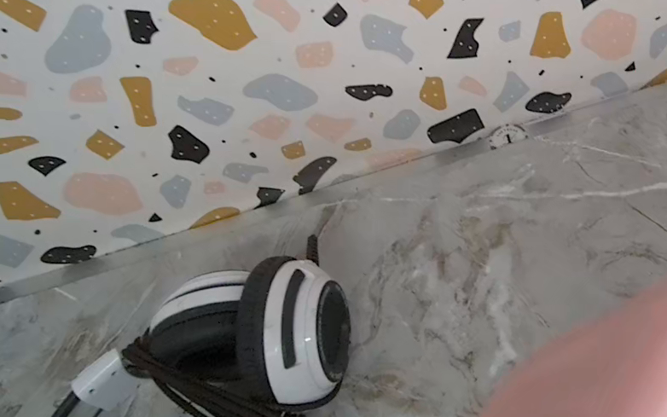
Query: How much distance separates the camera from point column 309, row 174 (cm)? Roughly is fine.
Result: 61 cm
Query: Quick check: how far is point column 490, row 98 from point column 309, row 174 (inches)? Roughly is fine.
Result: 8 in
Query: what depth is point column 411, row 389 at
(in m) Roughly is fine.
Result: 0.44 m
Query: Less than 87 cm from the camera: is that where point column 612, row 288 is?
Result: Yes
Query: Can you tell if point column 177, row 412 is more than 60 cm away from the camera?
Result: No
